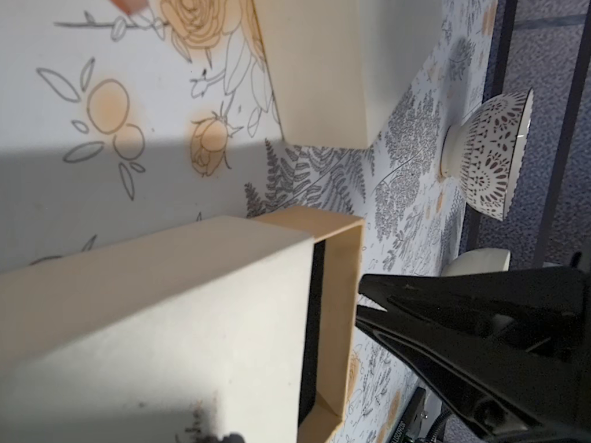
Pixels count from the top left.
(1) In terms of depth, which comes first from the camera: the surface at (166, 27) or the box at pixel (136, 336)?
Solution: the box at pixel (136, 336)
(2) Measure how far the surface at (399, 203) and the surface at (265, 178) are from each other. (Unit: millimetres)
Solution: ~193 mm
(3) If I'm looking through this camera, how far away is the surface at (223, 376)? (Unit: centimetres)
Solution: ~9.0 cm
